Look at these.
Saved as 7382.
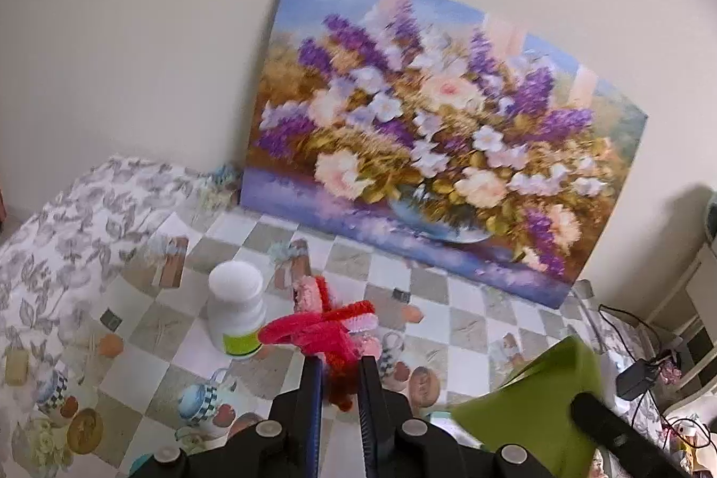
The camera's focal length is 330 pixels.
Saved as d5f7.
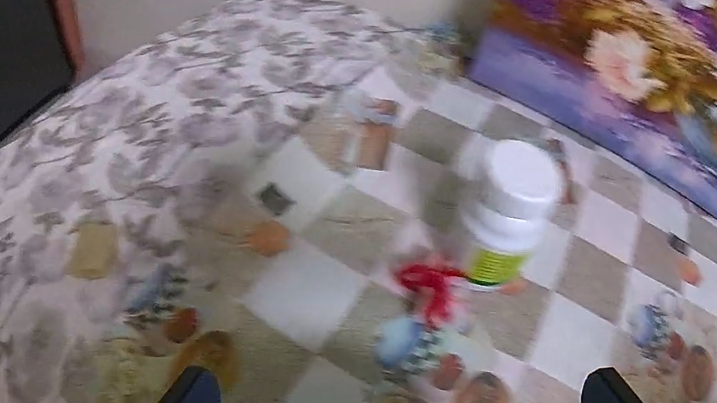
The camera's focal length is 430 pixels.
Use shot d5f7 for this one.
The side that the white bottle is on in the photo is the right.
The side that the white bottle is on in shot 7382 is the left.
